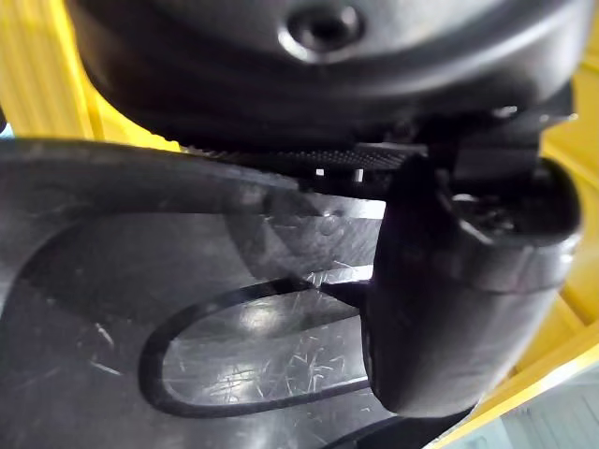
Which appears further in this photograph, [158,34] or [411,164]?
[411,164]

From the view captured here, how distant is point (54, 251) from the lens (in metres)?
0.069

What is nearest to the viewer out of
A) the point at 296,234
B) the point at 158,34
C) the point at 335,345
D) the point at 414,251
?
the point at 158,34

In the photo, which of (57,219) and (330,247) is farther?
(330,247)

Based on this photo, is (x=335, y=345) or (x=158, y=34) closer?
(x=158, y=34)

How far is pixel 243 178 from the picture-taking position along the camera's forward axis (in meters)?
0.069

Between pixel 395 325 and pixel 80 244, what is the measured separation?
0.277 ft

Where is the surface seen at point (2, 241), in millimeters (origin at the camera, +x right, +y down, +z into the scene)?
(-69, 0, 61)

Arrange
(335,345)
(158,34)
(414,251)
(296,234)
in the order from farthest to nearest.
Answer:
1. (335,345)
2. (296,234)
3. (414,251)
4. (158,34)

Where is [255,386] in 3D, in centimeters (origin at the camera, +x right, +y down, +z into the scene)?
(-2.9, 7.5, 14.2)

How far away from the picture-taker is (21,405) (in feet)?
0.279

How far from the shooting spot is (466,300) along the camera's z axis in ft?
0.190

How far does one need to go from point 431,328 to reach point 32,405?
0.133 m

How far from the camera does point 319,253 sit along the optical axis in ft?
0.363

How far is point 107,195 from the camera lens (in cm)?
6.1

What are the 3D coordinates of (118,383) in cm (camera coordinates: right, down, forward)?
(-7.9, 5.8, 11.3)

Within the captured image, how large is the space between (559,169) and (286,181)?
63 mm

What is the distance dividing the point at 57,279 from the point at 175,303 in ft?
0.109

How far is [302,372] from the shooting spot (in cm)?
15.0

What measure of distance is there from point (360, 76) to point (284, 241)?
6.6 centimetres

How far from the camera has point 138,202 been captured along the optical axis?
6.4 centimetres

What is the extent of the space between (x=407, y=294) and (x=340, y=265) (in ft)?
0.163

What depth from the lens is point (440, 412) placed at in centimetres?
9.0
